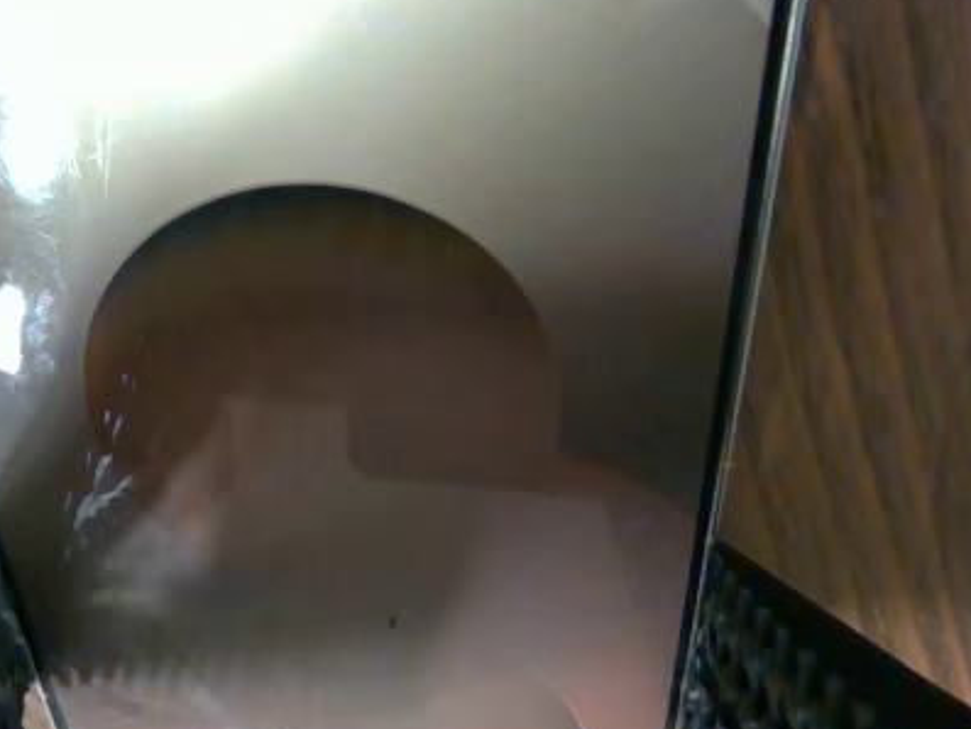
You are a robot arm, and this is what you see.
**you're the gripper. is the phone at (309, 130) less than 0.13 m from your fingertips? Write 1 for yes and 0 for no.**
1

